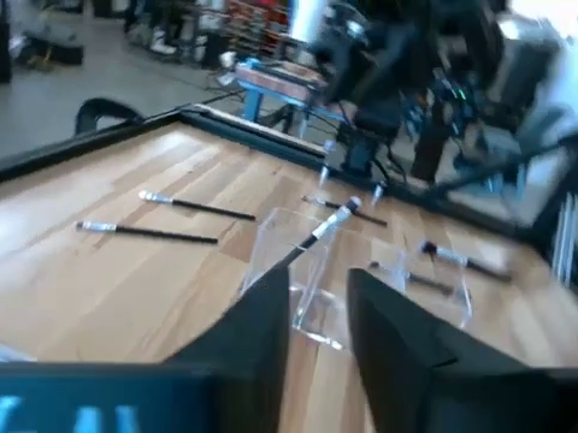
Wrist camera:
Operator: Work out how far the point at 112,54 is from the camera's viewpoint. Give it in mm. Just the number.
Robot: 4646
Operator: Tell me the distance from the viewpoint to the point at 83,270. Give it in mm. Just the number.
Robot: 334
Operator: i need the depth for the point at 289,213
Give it in mm. Just the number.
Robot: 553
